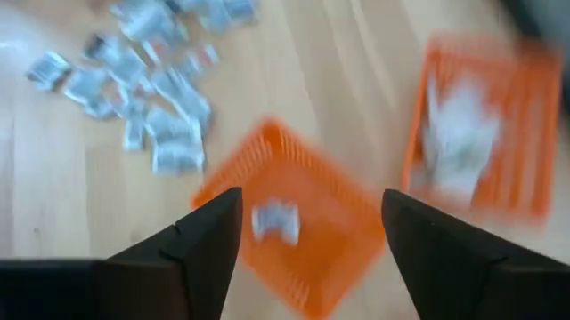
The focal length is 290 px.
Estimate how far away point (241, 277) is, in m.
0.295
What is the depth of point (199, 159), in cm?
32.5
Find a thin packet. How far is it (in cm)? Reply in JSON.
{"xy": [50, 69], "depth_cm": 37.6}
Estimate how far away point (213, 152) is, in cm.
32.5
